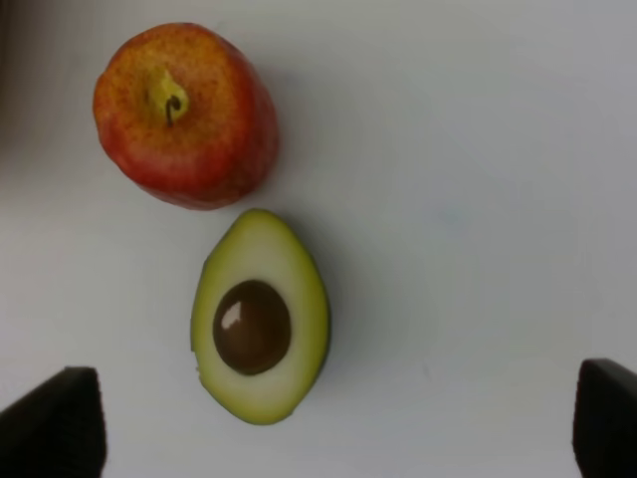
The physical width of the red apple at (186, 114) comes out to three inches.
